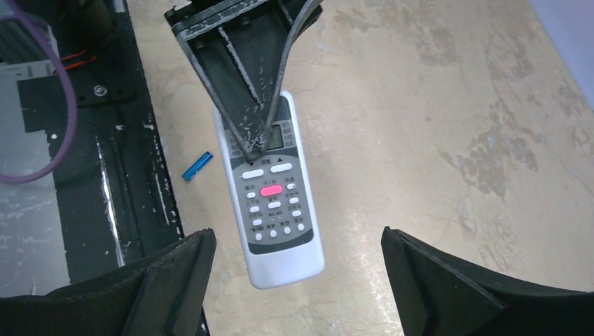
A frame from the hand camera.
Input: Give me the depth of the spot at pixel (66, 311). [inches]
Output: 2.1 inches
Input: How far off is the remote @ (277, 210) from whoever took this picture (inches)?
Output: 8.0 inches
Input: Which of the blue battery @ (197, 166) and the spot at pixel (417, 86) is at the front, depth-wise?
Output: the blue battery @ (197, 166)
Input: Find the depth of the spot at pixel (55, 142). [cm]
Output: 33.3 centimetres
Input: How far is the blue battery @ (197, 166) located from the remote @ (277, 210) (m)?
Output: 0.191 metres
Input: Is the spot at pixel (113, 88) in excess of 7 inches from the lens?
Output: yes
